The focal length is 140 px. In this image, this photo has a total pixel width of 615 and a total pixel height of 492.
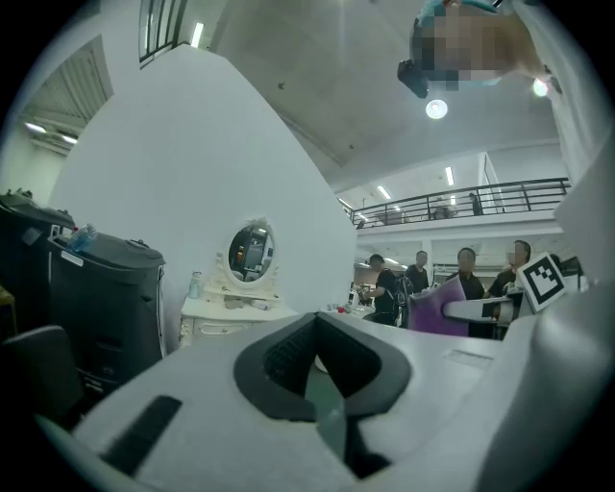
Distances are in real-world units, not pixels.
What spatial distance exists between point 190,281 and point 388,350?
1455 millimetres

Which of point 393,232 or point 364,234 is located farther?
point 364,234

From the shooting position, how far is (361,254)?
5077mm

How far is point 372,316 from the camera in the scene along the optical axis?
168.2cm

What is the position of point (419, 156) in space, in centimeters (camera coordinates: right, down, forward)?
(335.6, -271.3, 347.3)

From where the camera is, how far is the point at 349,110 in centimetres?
341.3

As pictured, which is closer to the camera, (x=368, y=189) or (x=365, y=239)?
(x=365, y=239)

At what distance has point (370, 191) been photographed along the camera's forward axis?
561.8cm

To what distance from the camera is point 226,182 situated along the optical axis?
1236 millimetres

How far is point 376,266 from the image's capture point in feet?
6.67

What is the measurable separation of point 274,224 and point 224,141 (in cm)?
105.4

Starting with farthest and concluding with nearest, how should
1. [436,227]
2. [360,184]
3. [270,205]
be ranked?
[360,184] → [436,227] → [270,205]

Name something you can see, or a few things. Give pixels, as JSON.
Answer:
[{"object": "mirror", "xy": [252, 252]}]

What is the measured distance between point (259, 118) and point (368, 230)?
156.62 inches

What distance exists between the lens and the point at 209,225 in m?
1.15

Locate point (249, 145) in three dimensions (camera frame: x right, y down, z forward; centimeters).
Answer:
(-69.2, -110.6, 138.4)

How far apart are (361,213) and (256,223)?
177.21 inches

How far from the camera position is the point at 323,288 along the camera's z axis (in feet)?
6.57
